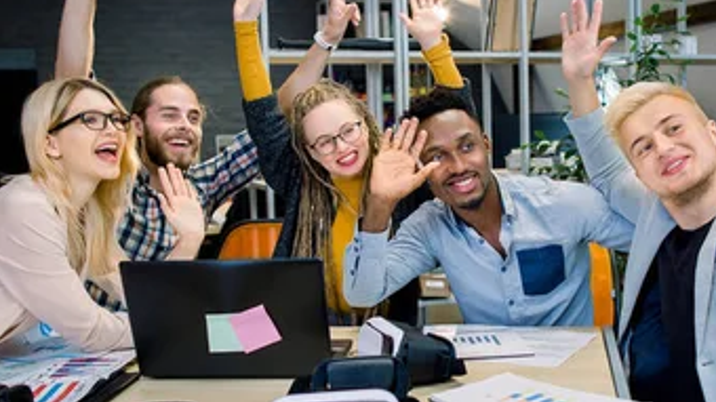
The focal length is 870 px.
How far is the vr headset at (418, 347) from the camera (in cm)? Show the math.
Endpoints: (357, 336), (465, 373)
Actual size ~ 22.1 cm
Size in the image = sqrt((465 - 357)**2 + (373 - 336)**2) = 114 px
Depth = focal length * actual size / size in the image = 870 * 22.1 / 114 = 168.7 cm
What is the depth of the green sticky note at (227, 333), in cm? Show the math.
Endpoints: (224, 313), (224, 353)
Actual size ~ 8.0 cm
Size in the image = 353 - 313 = 40 px
Depth = focal length * actual size / size in the image = 870 * 8.0 / 40 = 174.0 cm
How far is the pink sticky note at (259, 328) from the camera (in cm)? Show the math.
Endpoints: (246, 310), (263, 348)
Actual size ~ 8.4 cm
Size in the image = sqrt((263 - 246)**2 + (348 - 310)**2) = 42 px
Depth = focal length * actual size / size in the image = 870 * 8.4 / 42 = 174.0 cm
